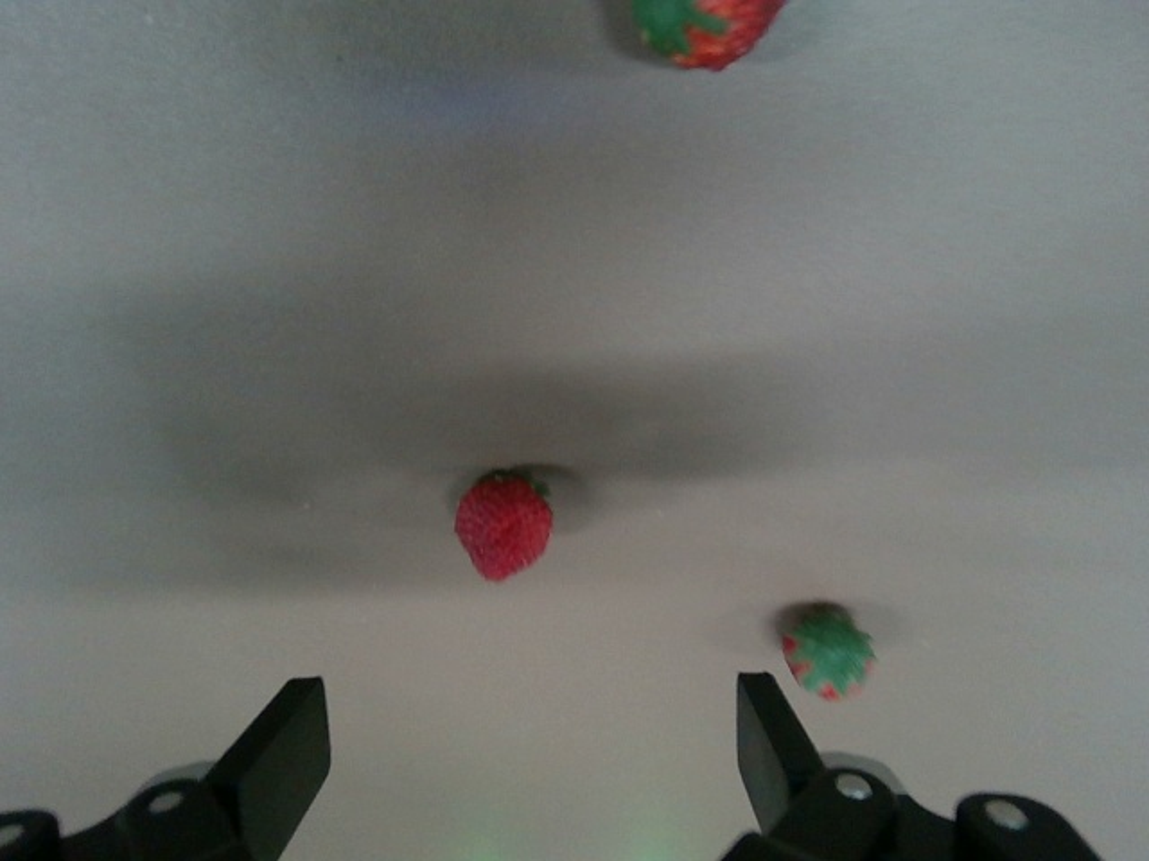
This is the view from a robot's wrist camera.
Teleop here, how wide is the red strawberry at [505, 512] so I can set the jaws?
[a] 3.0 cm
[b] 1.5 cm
a
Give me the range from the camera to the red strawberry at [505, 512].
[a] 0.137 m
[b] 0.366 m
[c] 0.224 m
c
